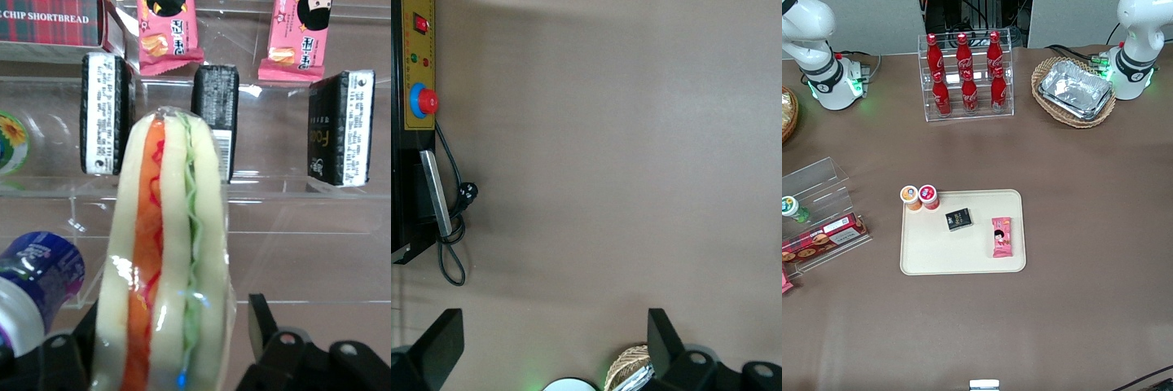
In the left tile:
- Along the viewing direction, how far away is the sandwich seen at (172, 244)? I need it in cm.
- It's roughly 13.3 cm from the lens.
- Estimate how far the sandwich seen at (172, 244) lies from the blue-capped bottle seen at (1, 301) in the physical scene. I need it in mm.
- 71 mm
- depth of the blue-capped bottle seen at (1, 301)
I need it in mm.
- Estimated at 126 mm.
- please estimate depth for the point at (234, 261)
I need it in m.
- Its depth is about 0.369 m.
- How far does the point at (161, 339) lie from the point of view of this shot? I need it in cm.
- Depth: 11.4 cm.
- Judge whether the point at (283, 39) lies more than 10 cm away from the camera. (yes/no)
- Yes.
